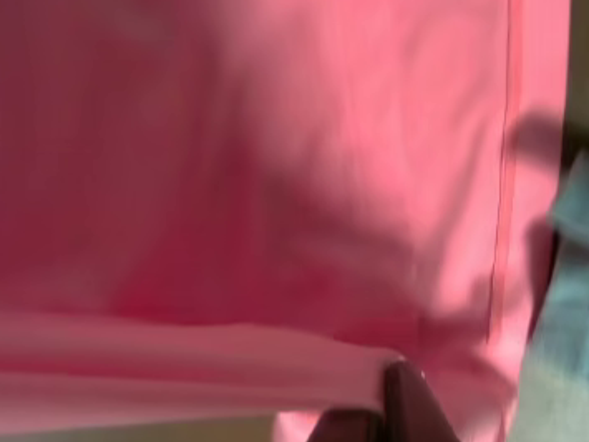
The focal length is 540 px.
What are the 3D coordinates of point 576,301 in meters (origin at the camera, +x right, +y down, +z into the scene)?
(0.091, 0.026, 0.164)

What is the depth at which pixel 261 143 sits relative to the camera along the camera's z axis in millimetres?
182

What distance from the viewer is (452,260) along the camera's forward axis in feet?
0.584

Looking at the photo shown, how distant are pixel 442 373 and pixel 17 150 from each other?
16.3 centimetres

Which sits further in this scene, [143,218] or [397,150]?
[143,218]

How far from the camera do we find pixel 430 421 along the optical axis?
2.69 inches

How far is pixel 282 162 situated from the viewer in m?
0.183

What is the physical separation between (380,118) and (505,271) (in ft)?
0.218

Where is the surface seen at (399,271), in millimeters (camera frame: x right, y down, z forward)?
(36, 17, 184)

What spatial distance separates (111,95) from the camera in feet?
0.609

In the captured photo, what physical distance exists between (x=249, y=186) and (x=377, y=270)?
5.2 centimetres

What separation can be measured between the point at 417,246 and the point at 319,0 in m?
0.086

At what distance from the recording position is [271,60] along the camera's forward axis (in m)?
0.174

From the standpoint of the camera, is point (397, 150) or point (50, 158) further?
point (50, 158)

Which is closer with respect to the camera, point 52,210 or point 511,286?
point 511,286

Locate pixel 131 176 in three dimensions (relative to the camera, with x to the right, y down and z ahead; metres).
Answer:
(-0.054, -0.015, 0.192)

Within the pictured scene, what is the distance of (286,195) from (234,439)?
0.348 feet

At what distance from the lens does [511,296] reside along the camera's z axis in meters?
0.177

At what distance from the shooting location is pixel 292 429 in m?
0.218

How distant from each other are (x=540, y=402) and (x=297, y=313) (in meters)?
0.099

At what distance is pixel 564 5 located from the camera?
149 millimetres
